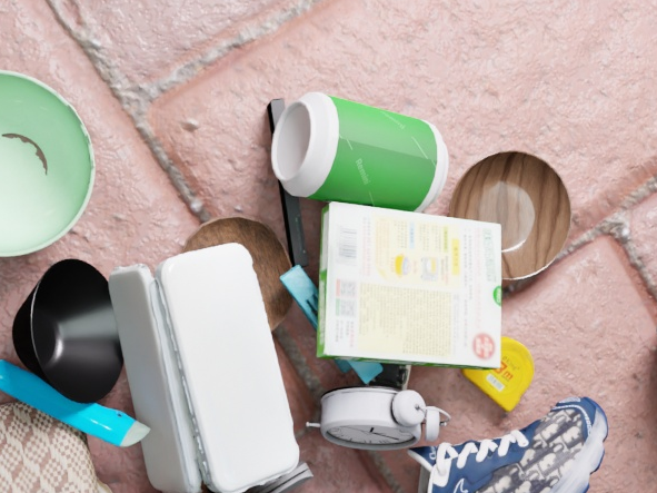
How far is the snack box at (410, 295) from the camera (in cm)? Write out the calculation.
Endpoints: (318, 284), (501, 284)
True span ≈ 15.9 cm
Span in pixels = 501 - 318 = 183 px
Focal length ≈ 1020 px
Depth = focal length · true span / span in pixels = 1020 · 15.9 / 183 = 88.6 cm
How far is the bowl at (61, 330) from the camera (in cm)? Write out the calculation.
Endpoints: (74, 258), (74, 401)
True span ≈ 12.3 cm
Span in pixels = 401 - 258 = 143 px
Depth = focal length · true span / span in pixels = 1020 · 12.3 / 143 = 87.7 cm
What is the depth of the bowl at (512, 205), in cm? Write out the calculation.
Endpoints: (478, 161), (554, 261)
True span ≈ 11.7 cm
Span in pixels = √((554 - 478)² + (261 - 161)²) = 126 px
Depth = focal length · true span / span in pixels = 1020 · 11.7 / 126 = 94.7 cm
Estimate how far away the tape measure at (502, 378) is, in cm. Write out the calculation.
Endpoints: (464, 369), (512, 410)
True span ≈ 6.0 cm
Span in pixels = √((512 - 464)² + (410 - 369)²) = 63 px
Depth = focal length · true span / span in pixels = 1020 · 6.0 / 63 = 97.1 cm
